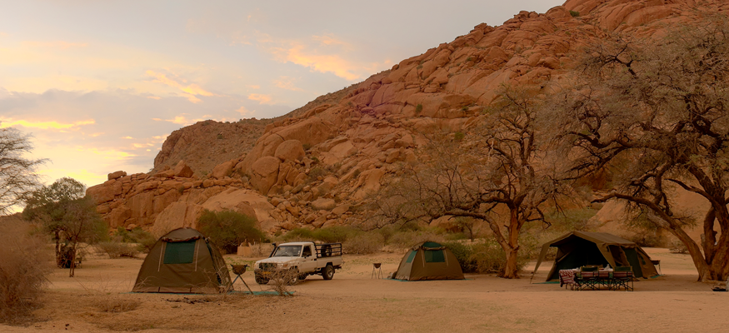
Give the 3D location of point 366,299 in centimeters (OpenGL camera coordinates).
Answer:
(4, -339, -1177)

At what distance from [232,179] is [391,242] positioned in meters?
22.9

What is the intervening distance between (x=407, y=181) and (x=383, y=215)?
164cm

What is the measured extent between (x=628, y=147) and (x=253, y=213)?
3159 centimetres

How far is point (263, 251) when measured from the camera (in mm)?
31641

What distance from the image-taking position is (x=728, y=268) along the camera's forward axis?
596 inches

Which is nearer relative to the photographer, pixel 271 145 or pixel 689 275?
pixel 689 275

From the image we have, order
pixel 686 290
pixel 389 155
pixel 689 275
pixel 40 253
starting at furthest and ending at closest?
pixel 389 155, pixel 689 275, pixel 686 290, pixel 40 253

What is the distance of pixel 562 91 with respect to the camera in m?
16.1

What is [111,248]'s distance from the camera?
2908cm

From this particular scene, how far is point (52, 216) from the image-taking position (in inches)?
922

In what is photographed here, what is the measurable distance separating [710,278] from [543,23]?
187 feet

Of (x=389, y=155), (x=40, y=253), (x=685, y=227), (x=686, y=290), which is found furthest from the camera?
(x=389, y=155)

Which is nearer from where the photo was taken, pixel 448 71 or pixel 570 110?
pixel 570 110

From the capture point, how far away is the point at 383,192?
1916cm

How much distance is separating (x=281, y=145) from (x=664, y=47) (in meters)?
42.9

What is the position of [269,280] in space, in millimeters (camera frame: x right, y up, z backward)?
(-3406, -4078, -16516)

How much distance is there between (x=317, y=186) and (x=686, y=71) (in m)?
37.7

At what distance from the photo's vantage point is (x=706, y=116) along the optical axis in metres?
13.8

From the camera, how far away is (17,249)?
356 inches

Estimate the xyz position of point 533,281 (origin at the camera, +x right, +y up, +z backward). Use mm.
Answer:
(6518, -4447, -17750)

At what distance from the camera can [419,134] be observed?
49.1m

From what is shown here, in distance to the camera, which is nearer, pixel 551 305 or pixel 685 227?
pixel 551 305
